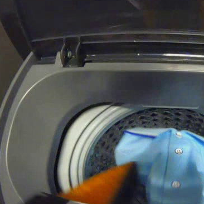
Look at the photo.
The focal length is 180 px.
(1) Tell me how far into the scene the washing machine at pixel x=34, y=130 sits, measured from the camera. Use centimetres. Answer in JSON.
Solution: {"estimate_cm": 23.0}
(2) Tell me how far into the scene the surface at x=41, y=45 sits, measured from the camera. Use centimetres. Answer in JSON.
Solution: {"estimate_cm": 24.0}
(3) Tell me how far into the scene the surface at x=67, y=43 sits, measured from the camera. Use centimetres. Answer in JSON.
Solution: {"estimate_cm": 22.4}
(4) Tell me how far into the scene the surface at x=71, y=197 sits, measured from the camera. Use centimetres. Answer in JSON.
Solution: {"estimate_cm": 9.7}
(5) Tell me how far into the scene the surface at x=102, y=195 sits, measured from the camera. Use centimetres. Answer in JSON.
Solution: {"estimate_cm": 10.0}
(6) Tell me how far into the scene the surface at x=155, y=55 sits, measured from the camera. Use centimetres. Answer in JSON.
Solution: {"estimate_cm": 19.6}
